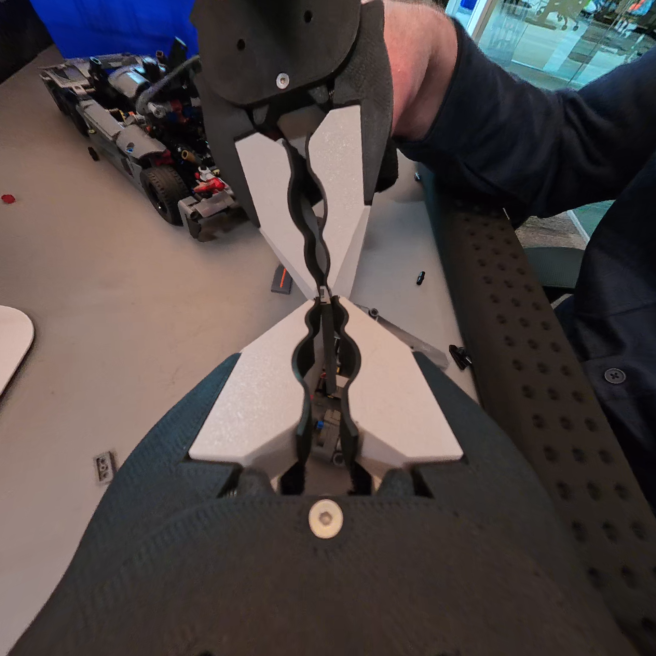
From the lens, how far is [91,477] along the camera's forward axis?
0.512 ft

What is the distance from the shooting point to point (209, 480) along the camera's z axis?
5.9 centimetres

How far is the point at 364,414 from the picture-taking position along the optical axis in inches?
2.88

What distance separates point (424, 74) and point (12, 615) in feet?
1.187

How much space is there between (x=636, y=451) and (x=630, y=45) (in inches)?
195.06

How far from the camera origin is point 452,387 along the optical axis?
0.265ft

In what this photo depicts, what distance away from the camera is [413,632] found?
0.038 m

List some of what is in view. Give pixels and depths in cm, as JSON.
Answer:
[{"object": "part-built lego car", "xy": [142, 142], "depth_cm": 22.8}]

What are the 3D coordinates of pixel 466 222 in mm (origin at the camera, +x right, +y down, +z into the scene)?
(152, -116, 301)

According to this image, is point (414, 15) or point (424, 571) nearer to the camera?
point (424, 571)

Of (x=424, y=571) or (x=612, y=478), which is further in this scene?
(x=612, y=478)

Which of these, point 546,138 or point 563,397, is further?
point 546,138

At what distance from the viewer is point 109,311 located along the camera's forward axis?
0.206 meters

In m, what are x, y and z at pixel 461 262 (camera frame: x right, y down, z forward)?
(0.134, -0.065, 0.275)

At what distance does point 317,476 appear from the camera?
0.176 m

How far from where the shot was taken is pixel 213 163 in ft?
0.880

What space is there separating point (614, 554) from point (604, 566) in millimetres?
11

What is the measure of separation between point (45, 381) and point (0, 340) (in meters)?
0.043
